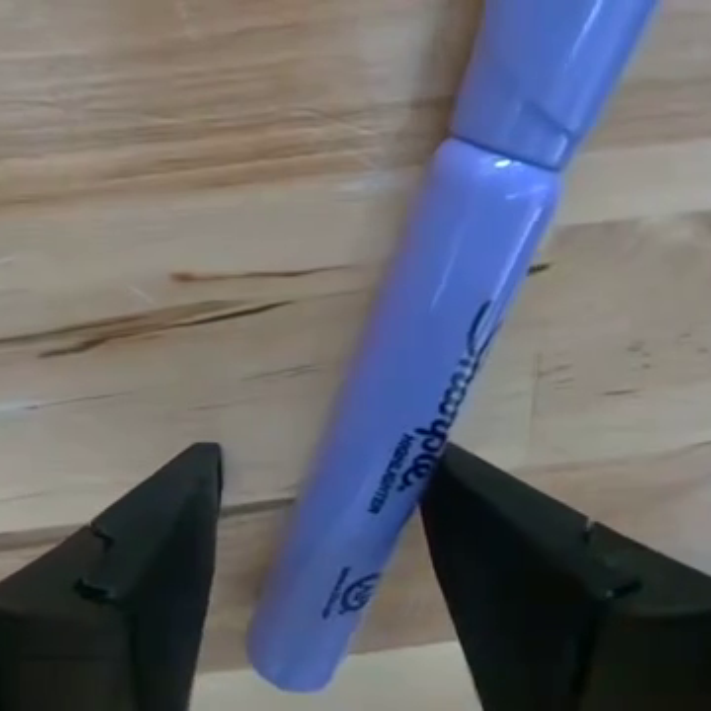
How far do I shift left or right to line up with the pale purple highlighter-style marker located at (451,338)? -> The lateral move that lines the hand up with the pale purple highlighter-style marker located at (451,338) is 0.6 inches right.
